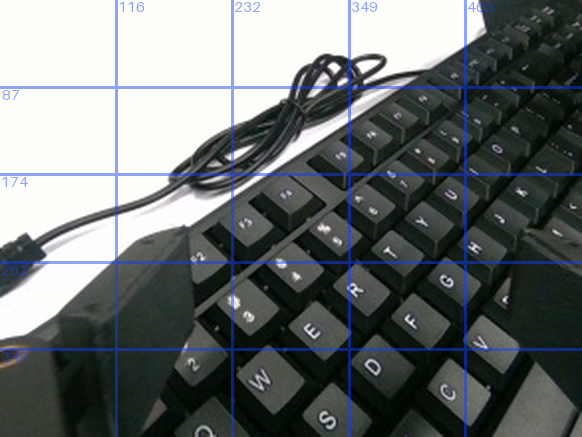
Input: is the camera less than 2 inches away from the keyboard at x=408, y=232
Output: No.
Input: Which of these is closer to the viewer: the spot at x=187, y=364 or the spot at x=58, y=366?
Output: spot at x=58, y=366
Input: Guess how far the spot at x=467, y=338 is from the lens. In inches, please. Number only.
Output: 4.8
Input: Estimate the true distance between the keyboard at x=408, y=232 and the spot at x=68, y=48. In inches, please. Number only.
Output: 8.1
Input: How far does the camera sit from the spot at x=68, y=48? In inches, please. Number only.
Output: 9.3
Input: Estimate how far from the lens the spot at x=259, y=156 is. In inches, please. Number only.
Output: 7.1
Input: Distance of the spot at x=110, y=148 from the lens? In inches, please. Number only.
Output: 7.5
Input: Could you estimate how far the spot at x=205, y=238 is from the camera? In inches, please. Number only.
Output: 5.4
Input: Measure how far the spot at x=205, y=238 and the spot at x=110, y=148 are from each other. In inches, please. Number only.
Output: 3.3
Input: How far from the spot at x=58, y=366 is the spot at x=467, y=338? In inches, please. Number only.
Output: 4.1
